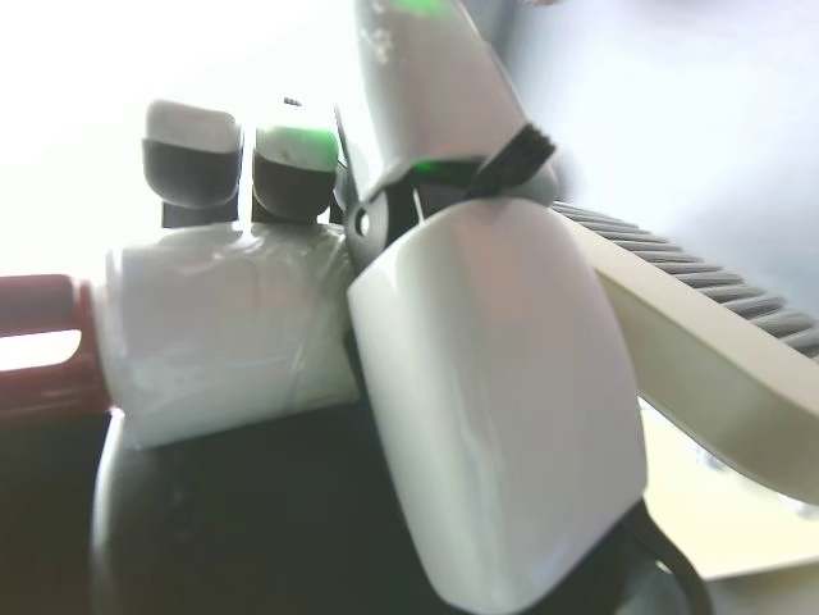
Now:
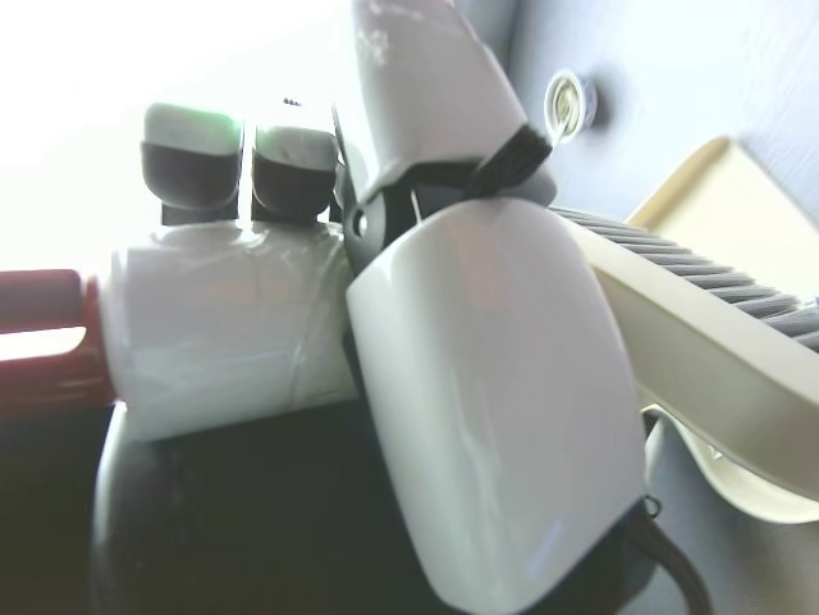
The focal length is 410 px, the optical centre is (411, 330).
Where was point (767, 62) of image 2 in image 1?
[680, 179]
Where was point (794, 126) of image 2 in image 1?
[700, 236]
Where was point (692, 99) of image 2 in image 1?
[620, 199]
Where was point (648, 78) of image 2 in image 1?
[584, 174]
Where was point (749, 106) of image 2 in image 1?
[665, 214]
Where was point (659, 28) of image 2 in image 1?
[595, 134]
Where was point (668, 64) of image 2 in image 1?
[601, 166]
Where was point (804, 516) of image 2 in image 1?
[711, 572]
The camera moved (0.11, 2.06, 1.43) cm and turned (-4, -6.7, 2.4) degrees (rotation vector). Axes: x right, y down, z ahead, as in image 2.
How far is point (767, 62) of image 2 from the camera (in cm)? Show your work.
Match in image 1: (680, 179)
Lens distortion: too large to triangulate
Estimated depth ≈ 16.4 cm
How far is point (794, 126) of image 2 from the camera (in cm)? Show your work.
Match in image 1: (700, 236)
Lens distortion: too large to triangulate
Estimated depth ≈ 16.2 cm
